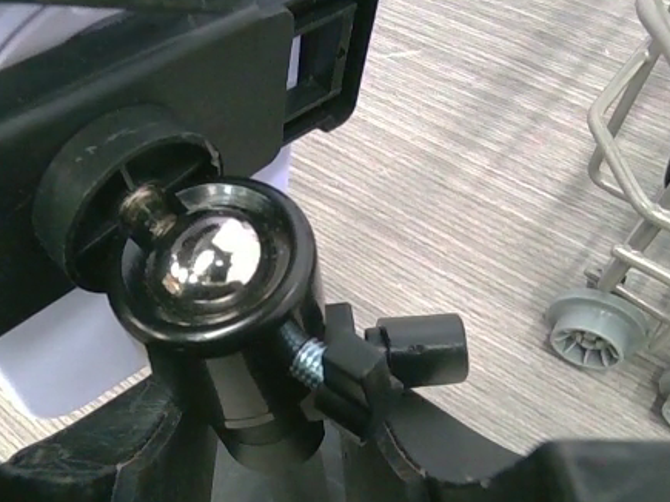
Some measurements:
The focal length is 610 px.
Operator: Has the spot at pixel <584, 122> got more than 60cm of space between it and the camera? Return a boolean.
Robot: False
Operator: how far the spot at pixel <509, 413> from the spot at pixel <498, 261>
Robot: 6.9cm.
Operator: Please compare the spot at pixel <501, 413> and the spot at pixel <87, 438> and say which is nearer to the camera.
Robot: The spot at pixel <87, 438>.
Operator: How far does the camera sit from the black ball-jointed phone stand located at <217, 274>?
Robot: 7.5cm.
